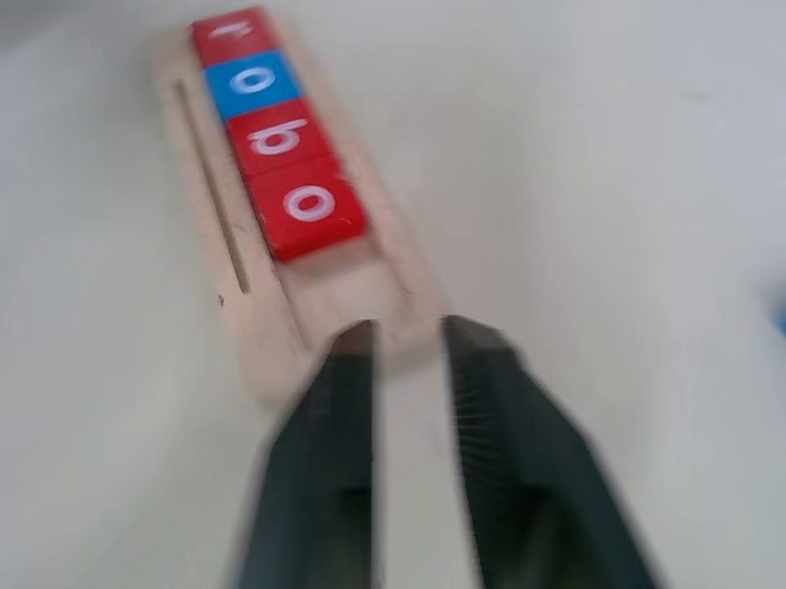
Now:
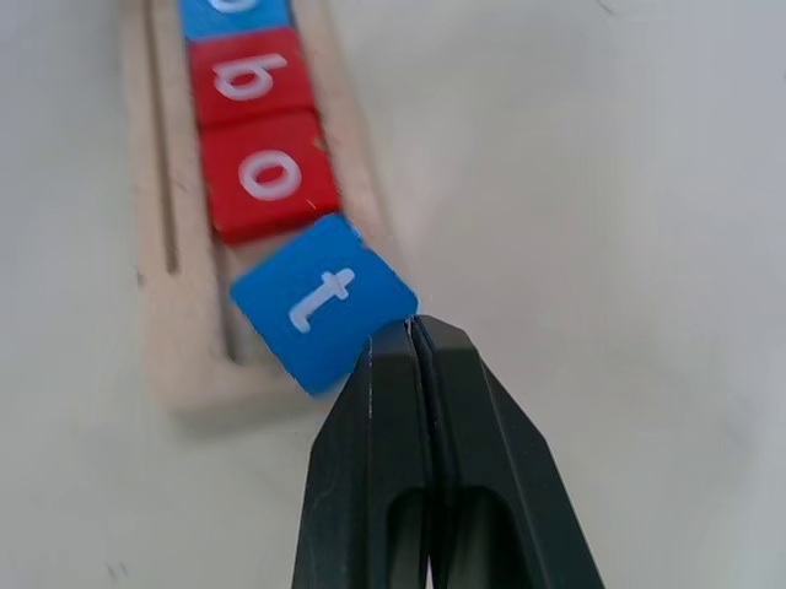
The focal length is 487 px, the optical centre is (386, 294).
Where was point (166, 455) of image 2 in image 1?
[246, 456]
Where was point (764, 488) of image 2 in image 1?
[734, 409]
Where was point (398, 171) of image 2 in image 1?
[397, 202]
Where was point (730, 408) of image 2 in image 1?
[696, 351]
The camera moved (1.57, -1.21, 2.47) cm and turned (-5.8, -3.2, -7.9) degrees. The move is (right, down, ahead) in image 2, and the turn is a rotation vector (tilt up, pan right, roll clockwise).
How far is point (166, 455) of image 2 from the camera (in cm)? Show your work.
Same point in image 1: (246, 456)
Lens distortion: small
Corrected for the turn = (246, 456) rotated by (5.8, 3.2, 7.9) degrees = (261, 383)
Parallax in x = 261 - 166 = 95 px
Pixels from centre = 261 - 386 = -125 px
Depth = (focal length * move right - pixels from centre * move ahead) / parallax = (487 * 1.57 - (-125) * 2.47) / 95 = (764.59 - (-308.75)) / 95 = 1073.34 / 95 = 11.3 cm
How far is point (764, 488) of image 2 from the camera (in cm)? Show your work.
Same point in image 1: (734, 409)
Lens distortion: small
Corrected for the turn = (734, 409) rotated by (5.8, 3.2, 7.9) degrees = (751, 411)
Parallax in y = 411 - 488 = -77 px
Pixels from centre = 411 - 294 = 117 px
Depth = (focal length * move down - pixels from centre * move ahead) / parallax = (487 * (-1.21) - 117 * 2.47) / (-77) = (-589.27 - 288.99) / (-77) = -878.26 / (-77) = 11.4 cm
